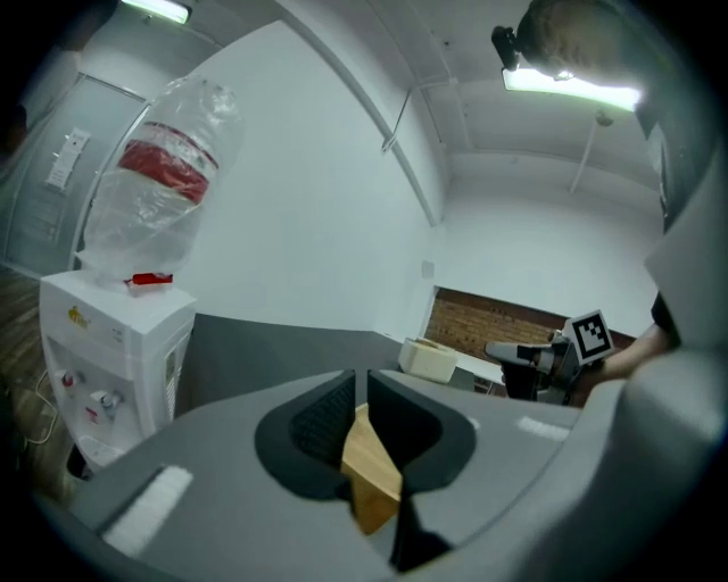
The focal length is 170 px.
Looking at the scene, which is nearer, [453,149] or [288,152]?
[288,152]

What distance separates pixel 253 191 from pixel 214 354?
0.530 meters

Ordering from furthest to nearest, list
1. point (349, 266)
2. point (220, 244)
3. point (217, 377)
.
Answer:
point (349, 266) → point (220, 244) → point (217, 377)

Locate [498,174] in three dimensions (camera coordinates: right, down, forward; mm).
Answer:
(1762, -1477, 1585)

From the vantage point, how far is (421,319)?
1.816 m

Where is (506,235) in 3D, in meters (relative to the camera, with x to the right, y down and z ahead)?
(1.594, -0.593, 1.493)

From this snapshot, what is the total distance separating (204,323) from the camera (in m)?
0.416

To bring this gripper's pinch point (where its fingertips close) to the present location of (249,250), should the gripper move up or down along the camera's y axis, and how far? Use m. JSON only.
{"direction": "up", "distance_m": 0.195}

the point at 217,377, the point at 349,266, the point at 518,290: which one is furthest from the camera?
the point at 518,290

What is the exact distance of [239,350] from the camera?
38.3cm

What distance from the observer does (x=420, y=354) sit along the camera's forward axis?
57.5 centimetres

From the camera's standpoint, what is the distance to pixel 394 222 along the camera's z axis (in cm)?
122.1

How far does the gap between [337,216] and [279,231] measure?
1.031ft

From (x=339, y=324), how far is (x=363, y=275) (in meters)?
0.339

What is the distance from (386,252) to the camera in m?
1.228

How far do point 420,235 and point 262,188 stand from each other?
1491mm

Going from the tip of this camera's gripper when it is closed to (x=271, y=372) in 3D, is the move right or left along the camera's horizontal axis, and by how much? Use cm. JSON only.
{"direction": "left", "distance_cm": 21.8}

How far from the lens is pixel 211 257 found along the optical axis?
1.475ft

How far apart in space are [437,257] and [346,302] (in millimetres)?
1402

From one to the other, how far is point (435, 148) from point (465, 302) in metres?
1.739

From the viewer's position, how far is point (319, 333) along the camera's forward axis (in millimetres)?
795

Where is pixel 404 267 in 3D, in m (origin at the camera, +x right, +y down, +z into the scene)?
(0.395, -0.202, 1.504)

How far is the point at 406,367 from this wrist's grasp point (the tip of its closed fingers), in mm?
554

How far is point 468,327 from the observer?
168.9 centimetres

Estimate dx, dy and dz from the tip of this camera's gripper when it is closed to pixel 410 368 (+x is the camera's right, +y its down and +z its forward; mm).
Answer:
(172, 232, 468)

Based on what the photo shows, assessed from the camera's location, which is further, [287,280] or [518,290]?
[518,290]

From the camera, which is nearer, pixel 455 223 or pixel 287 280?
pixel 287 280
